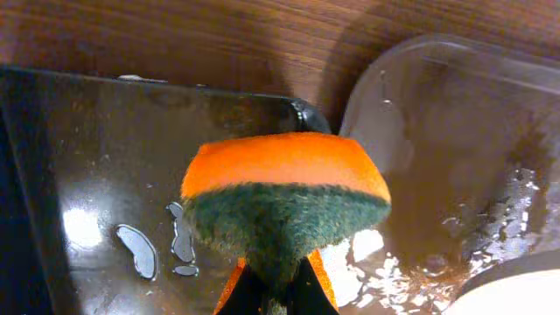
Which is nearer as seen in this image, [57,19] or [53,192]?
[57,19]

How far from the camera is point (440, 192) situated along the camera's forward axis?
0.215 m

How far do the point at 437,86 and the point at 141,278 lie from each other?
253 millimetres

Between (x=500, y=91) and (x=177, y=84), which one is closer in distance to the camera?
(x=177, y=84)

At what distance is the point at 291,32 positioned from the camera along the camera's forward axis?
160 mm

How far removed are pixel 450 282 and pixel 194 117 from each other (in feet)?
0.816

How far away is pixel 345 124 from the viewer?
0.182 metres

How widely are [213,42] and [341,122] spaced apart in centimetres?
9.1

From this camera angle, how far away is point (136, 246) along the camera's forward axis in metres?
0.205

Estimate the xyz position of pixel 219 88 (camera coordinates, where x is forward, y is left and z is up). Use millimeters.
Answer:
(168, 37, 41)

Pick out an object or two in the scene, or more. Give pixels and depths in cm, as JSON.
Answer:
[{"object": "tray", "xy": [96, 175], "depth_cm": 18.1}]

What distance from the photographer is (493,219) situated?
0.231 metres

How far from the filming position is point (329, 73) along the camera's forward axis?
0.171 meters

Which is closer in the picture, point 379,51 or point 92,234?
point 379,51

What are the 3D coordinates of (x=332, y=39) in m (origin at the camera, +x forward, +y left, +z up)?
(0.164, -0.029, 0.068)

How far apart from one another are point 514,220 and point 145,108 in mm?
294

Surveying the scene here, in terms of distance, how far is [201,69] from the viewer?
0.536 ft

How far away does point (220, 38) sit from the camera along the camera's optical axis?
0.158 meters
